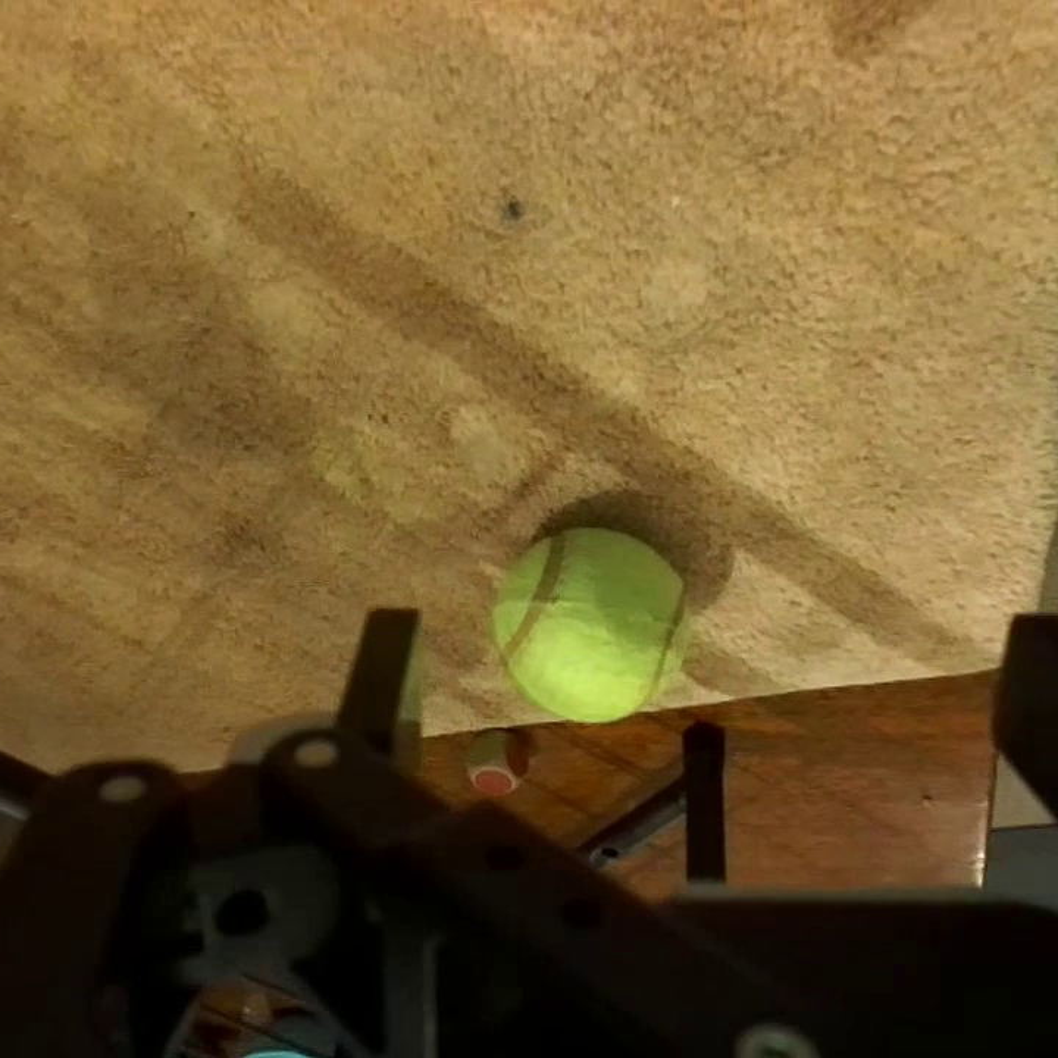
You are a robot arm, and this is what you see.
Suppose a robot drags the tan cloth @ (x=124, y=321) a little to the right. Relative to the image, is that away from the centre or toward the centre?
Toward the centre.

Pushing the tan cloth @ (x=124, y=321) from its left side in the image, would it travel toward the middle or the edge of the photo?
The middle.

